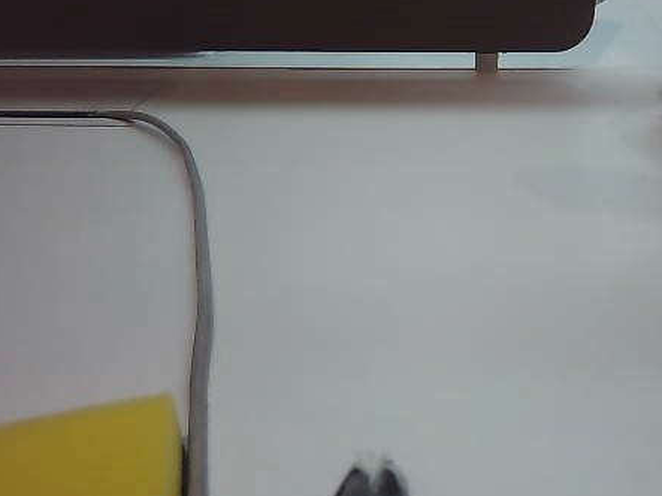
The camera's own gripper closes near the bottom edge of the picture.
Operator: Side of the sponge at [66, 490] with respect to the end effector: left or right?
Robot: Pretty sure it's left.
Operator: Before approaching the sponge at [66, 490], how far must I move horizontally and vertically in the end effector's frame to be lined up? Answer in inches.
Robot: Go 4.7 in to the left and 4.8 in down.
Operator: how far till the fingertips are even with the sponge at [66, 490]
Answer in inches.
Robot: 3.4 in from the fingertips.
